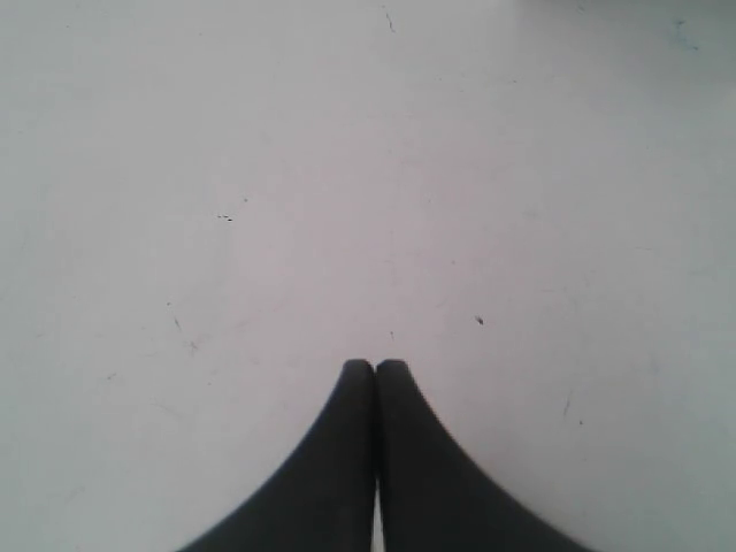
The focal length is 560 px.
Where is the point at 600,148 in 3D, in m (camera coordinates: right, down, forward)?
(0.132, -0.057, 0.321)

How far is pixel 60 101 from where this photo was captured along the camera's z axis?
368mm

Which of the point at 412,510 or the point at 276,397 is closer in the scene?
the point at 412,510

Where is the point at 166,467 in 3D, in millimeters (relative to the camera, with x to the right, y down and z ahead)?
(-74, 80, 210)

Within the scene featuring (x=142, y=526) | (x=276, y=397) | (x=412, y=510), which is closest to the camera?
(x=412, y=510)

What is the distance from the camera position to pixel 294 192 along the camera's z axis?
1.003ft

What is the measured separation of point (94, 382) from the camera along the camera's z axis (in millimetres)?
234

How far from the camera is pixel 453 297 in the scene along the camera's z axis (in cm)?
25.7

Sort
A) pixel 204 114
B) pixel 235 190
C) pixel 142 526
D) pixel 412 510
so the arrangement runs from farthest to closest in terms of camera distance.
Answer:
pixel 204 114 → pixel 235 190 → pixel 142 526 → pixel 412 510

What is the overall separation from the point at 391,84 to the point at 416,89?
0.017 m

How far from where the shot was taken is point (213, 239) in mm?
285

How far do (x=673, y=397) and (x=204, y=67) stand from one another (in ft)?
1.118

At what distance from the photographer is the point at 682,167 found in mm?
309

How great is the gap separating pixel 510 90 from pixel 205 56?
0.695 ft

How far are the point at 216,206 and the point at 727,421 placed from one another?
247 mm

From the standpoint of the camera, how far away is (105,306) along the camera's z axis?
25.9cm

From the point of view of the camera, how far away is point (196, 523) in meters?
0.197

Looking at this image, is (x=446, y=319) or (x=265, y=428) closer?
(x=265, y=428)

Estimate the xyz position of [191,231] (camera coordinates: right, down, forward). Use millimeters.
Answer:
(-89, -10, 289)

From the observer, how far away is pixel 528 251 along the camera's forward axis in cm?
27.3

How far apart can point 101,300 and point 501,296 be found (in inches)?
7.19

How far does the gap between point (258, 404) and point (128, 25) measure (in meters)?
0.342

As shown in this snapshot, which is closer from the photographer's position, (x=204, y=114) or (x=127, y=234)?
(x=127, y=234)
